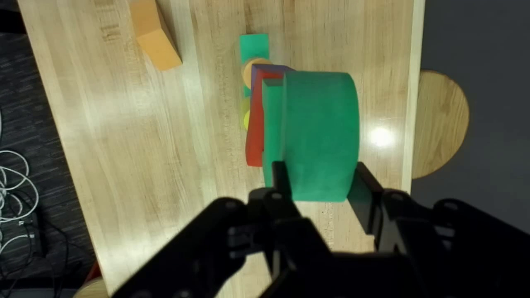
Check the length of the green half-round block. 7.4cm
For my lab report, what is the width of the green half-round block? 4.0cm
